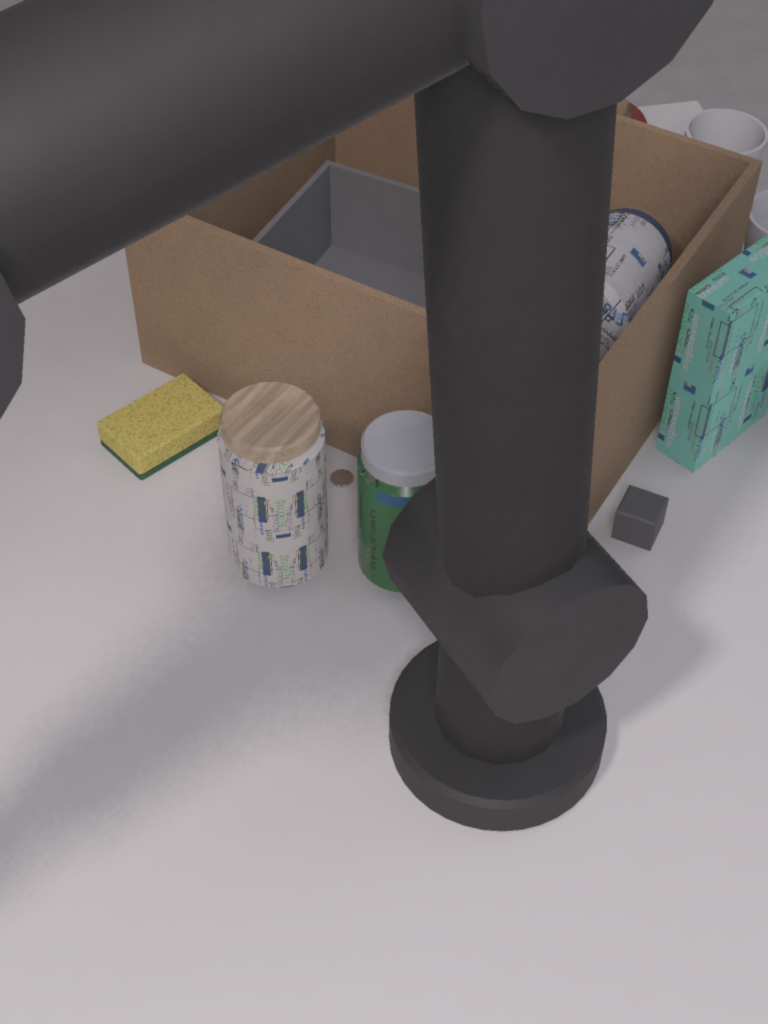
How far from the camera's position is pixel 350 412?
43.94 inches

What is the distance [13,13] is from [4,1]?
9.421 ft

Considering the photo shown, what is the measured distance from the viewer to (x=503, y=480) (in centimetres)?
71.7

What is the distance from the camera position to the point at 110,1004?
2.782ft

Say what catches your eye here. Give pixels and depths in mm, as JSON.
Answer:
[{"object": "jar", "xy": [274, 483], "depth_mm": 970}, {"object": "cube", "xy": [639, 517], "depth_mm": 1066}]

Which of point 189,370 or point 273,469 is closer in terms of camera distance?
point 273,469

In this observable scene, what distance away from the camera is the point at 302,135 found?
490 millimetres

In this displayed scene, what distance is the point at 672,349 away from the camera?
111.7cm

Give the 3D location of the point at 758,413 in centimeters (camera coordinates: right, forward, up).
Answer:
(30.2, 117.1, 7.9)

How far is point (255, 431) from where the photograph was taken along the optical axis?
96.1 centimetres

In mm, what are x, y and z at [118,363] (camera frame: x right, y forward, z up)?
(-223, 1221, 125)

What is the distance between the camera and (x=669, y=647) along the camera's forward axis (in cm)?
102.6

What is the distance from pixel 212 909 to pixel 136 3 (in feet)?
1.951

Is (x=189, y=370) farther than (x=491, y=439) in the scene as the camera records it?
Yes

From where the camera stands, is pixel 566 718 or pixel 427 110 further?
pixel 566 718

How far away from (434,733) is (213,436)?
34.7 cm

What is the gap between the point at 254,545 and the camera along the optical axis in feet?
3.349

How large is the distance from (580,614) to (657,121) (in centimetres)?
83.5
